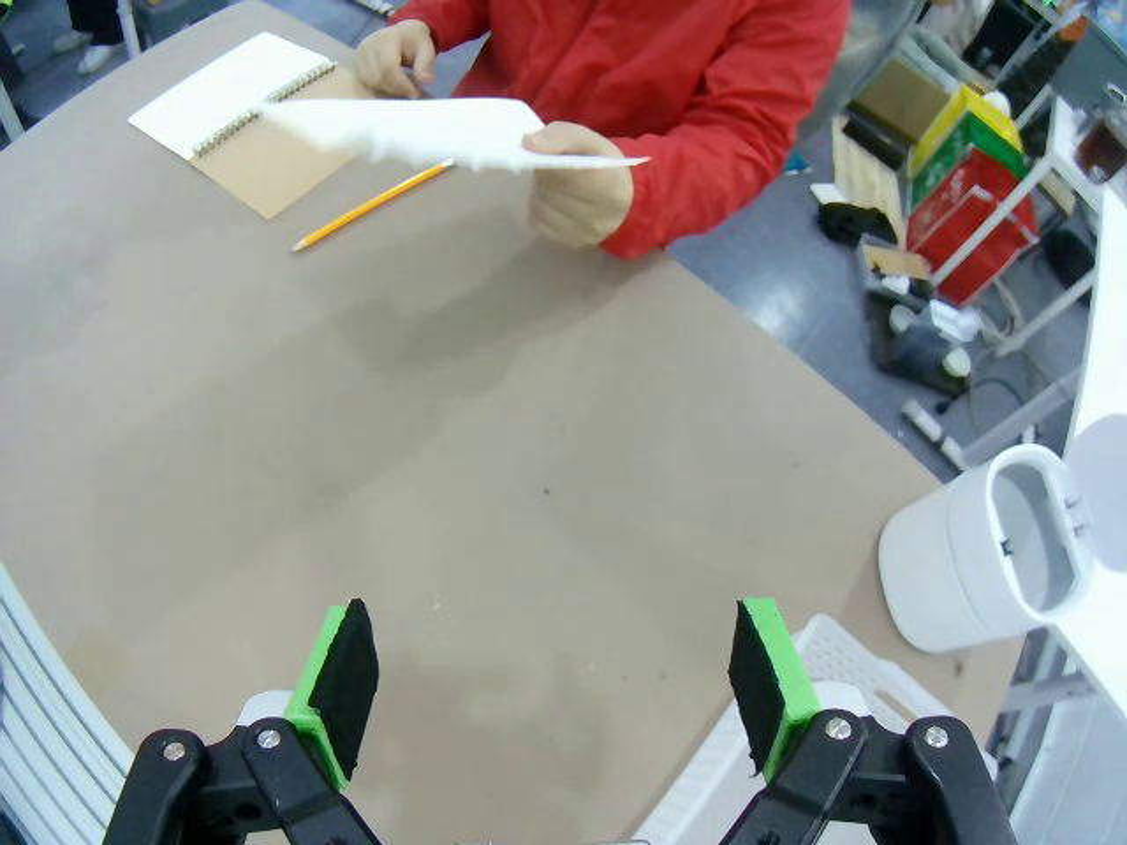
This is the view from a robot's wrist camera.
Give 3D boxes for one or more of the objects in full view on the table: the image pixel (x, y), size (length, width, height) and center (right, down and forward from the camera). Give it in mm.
- white trash can: [1002, 550]; [160, 131, 138]; [343, 103, 427] mm

